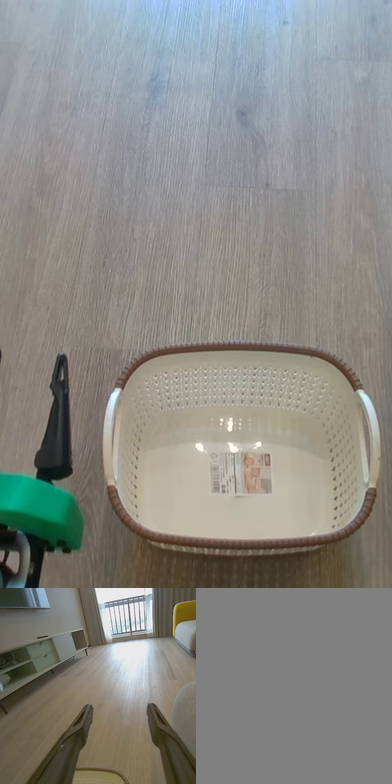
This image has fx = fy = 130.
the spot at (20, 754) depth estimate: 0.81 m
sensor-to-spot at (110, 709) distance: 0.99 m
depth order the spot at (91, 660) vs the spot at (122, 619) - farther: the spot at (122, 619)
